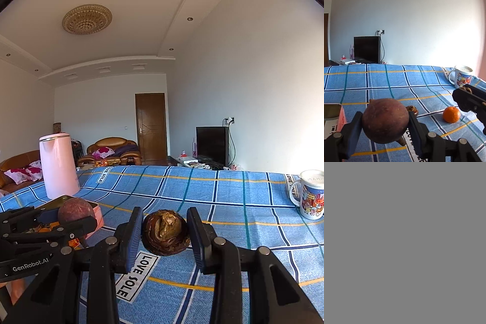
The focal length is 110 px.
true distance the loose orange seen at (451,114) to the blue checked tablecloth seen at (388,85):
9.3 inches
true distance pixel (370,47) to the printed white mug seen at (463,76):
61.5 inches
true distance pixel (339,45) to pixel (457,125):
138.2 inches
true distance pixel (431,143) to pixel (409,55):
57.5 inches
true distance pixel (391,122) to pixel (428,41):
52.0 inches
the blue checked tablecloth seen at (388,85) depth from viewpoint:
15.2 inches
